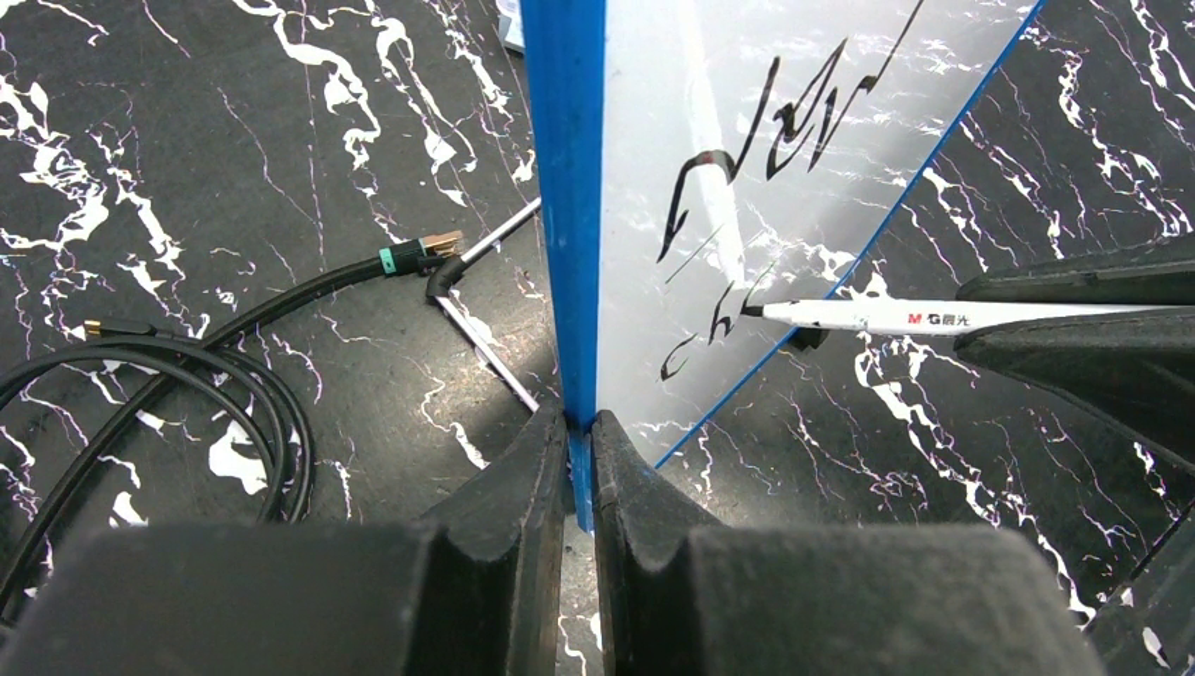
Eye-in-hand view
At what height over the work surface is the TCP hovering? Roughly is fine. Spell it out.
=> Seventeen centimetres.
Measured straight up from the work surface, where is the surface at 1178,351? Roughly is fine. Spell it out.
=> Twenty-two centimetres.
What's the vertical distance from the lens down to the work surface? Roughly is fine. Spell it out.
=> Thirty-two centimetres.
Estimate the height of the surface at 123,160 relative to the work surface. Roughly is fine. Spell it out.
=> Zero centimetres.
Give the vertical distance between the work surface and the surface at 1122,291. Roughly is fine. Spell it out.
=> Twenty-one centimetres.
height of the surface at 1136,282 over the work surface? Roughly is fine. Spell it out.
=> Twenty-one centimetres.
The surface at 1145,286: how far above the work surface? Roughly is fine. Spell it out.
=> Twenty-one centimetres.
